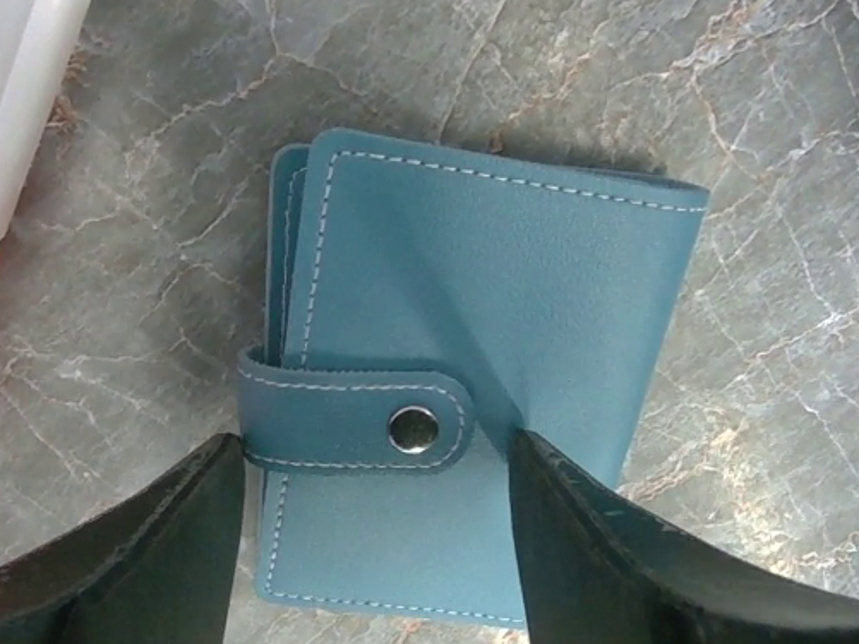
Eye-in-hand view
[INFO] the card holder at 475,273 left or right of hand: Right
